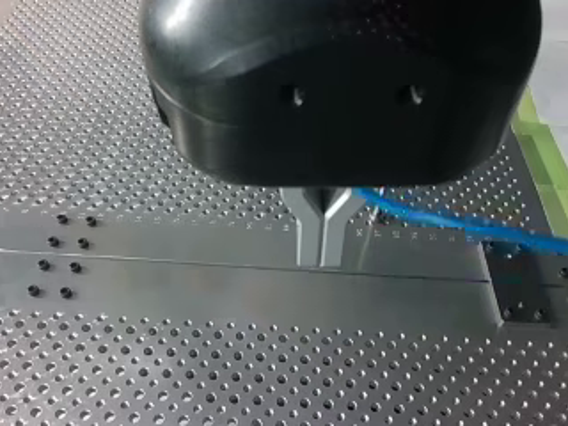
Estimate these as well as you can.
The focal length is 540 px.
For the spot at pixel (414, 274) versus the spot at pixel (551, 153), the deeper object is the spot at pixel (551, 153).
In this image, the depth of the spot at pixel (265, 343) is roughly 48.9cm.
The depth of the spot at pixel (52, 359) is 46.6cm.
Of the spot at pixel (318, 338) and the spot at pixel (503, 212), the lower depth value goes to the spot at pixel (318, 338).
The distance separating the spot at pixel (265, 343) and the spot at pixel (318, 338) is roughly 5.0cm.
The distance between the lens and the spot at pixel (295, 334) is 49.6cm.
